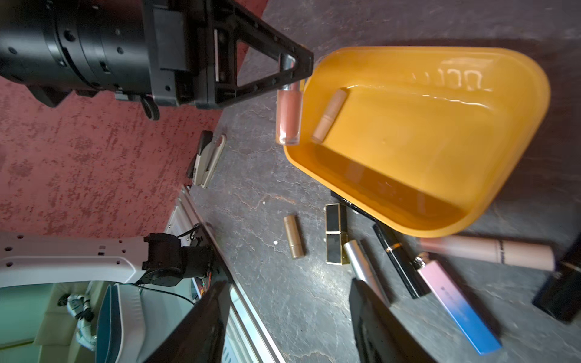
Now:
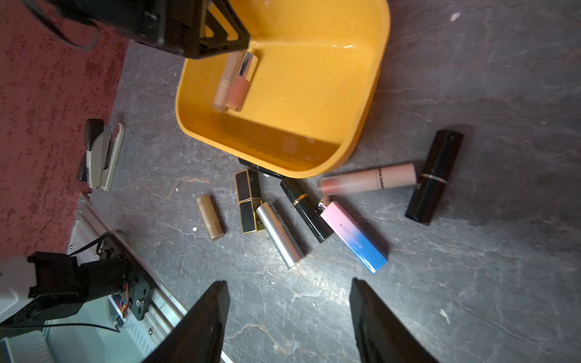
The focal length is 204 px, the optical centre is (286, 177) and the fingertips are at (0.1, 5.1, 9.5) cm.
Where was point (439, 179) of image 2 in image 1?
out of view
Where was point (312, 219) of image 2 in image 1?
[406, 272]
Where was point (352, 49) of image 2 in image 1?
[480, 108]
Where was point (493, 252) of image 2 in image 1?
out of view
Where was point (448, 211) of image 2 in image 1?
out of view
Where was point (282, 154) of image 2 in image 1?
[378, 197]
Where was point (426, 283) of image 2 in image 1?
out of view
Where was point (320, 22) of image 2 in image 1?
[437, 77]
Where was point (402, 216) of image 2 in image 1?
[527, 301]
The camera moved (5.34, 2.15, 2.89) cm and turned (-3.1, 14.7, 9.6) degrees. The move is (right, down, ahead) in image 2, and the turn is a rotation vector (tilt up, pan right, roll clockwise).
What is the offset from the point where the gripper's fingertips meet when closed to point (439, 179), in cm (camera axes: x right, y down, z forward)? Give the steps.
Same point in image 1: out of view, so can't triangulate
Depth ≈ 17.1 cm
Right of the camera = (x − centre x) × depth ÷ focal length = (439 − 286) × 17.1 ÷ 204 = 12.8 cm
Down from the camera = (y − centre y) × depth ÷ focal length = (179 − 177) × 17.1 ÷ 204 = 0.2 cm
From the fingertips = (right, down, depth) − fingertips = (12.8, 0.2, 17.1) − (0.1, 5.1, 9.5) = (12.7, -4.9, 7.6) cm
Would closing now pinch that exact spot? no
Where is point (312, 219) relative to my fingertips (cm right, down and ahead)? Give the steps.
Same point in image 1: (406, 272)
Lens distortion: small
Corrected for the turn = (406, 272) rotated by (3.1, -14.7, -9.6) degrees = (353, 235)
Shift in x = 353 − 312 = 41 px
Pixels from centre = 353 − 286 = 67 px
Depth = (focal length × move right − pixels from centre × move ahead) ÷ shift = (204 × 5.34 − 67 × 2.89) ÷ 41 = (1089.36 − 193.63) ÷ 41 = 895.73 ÷ 41 = 21.8 cm
Right of the camera ≈ 2.8 cm
Down from the camera ≈ 4.2 cm
From the fingertips = (right, down, depth) − fingertips = (2.8, 4.2, 21.8) − (0.1, 5.1, 9.5) = (2.7, -0.9, 12.3) cm
Would closing now pinch that exact spot? no
